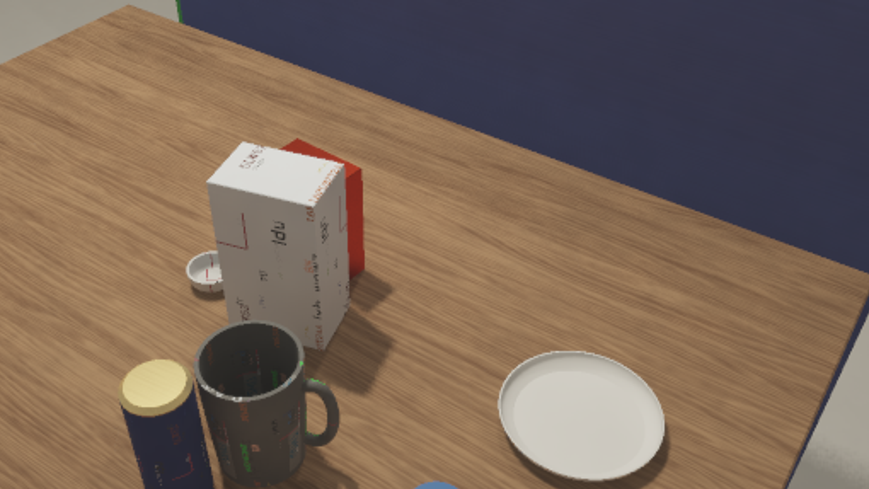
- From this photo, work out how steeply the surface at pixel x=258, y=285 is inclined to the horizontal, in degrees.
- 90°
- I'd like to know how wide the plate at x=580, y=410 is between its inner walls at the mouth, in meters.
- 0.137 meters
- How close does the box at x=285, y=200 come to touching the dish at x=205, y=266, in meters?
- 0.020 meters
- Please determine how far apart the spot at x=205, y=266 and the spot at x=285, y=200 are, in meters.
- 0.224 meters
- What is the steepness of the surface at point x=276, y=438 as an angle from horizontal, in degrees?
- 87°
